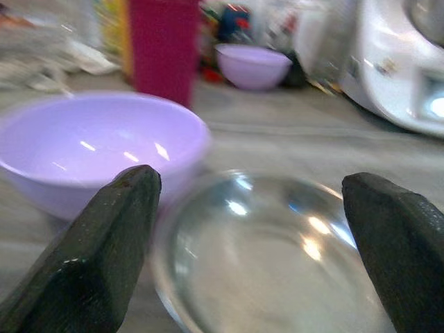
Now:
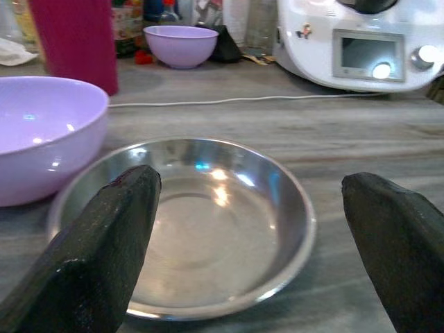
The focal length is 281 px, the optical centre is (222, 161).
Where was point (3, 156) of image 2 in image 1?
hidden
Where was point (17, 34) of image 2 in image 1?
[98, 42]
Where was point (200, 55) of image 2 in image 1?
[270, 80]
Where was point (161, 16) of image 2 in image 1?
[233, 36]
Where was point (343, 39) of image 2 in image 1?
[427, 79]
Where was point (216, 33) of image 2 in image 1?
[289, 61]
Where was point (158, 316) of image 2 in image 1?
out of view
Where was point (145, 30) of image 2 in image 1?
[219, 51]
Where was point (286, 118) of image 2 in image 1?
[363, 159]
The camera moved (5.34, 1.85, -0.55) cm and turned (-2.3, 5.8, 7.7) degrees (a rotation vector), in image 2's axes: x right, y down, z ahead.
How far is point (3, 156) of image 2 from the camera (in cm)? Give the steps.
Match in image 1: hidden, so can't triangulate
Depth by eye ≈ 14.8 cm
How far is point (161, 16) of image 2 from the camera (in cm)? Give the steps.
Match in image 1: (233, 36)
Lens distortion: small
With the camera's turn undone = (233, 36) rotated by (2.3, -5.8, -7.7) degrees = (187, 23)
Shift in x = 187 - 161 = 26 px
Pixels from centre = 187 - 222 = -35 px
Depth = (focal length * move right - pixels from centre * move ahead) / shift = (281 * 5.34 - (-35) * (-0.55)) / 26 = (1500.54 - 19.25) / 26 = 1481.29 / 26 = 57.0 cm
